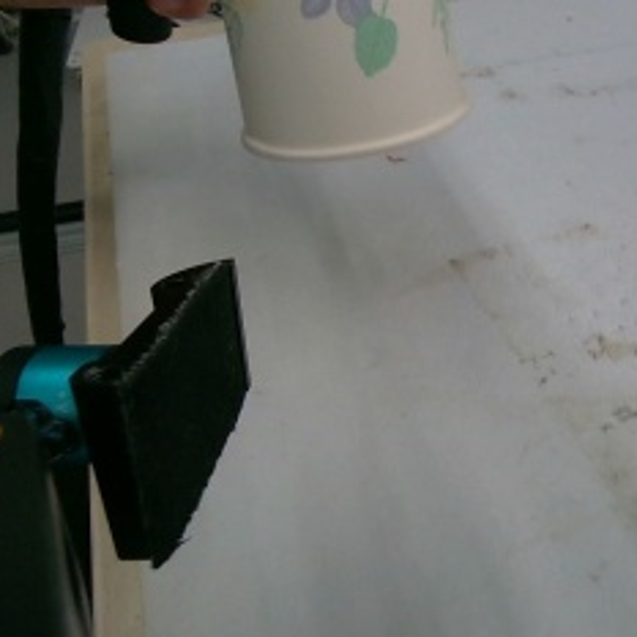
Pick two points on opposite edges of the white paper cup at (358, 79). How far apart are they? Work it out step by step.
Physical span ≈ 6.2 cm
Edge pixels: (236, 79), (460, 79)
Span in pixels = 460 - 236 = 224 px
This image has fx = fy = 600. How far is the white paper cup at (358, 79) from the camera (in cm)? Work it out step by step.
Depth = focal length * physical span / span in pixels = 600 * 6.2 / 224 = 16.6 cm
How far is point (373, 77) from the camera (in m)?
0.15
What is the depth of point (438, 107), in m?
0.16
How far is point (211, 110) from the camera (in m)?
0.37
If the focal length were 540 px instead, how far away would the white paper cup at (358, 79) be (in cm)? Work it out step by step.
Depth = focal length * physical span / span in pixels = 540 * 6.2 / 224 = 14.9 cm
